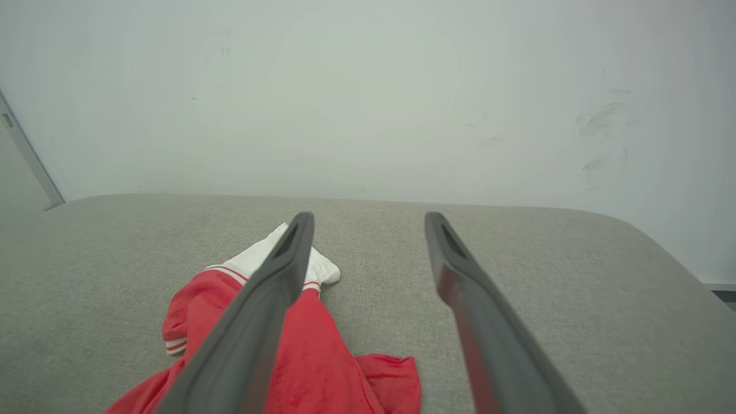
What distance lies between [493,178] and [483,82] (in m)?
0.201

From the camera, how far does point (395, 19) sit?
498 mm

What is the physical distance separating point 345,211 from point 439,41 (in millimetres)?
352

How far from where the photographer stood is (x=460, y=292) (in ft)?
0.246

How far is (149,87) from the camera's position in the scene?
62.3 centimetres

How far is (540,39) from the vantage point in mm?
479

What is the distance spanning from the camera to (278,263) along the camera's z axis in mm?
83

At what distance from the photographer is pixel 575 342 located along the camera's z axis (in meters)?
0.247

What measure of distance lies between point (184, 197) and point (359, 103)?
402 millimetres

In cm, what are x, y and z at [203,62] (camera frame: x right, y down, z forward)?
(-34.4, -29.8, 58.1)

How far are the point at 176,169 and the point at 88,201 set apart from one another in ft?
0.653

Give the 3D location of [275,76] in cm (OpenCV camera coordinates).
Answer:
(-18.8, -26.3, 57.4)

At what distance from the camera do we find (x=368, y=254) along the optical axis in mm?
355

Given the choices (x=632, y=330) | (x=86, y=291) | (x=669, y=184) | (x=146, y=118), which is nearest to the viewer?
(x=632, y=330)

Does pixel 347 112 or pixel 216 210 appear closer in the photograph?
pixel 216 210

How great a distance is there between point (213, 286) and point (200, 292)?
14 millimetres

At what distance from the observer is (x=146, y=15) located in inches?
21.67

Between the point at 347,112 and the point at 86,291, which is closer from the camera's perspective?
the point at 86,291

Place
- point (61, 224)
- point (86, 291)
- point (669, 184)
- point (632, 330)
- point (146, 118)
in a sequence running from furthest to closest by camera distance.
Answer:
point (146, 118) > point (669, 184) > point (61, 224) > point (86, 291) > point (632, 330)

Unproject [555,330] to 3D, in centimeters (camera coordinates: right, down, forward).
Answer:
(17.7, 12.0, 25.8)

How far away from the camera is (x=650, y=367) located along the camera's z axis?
0.731 ft

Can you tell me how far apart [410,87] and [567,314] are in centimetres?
45.1
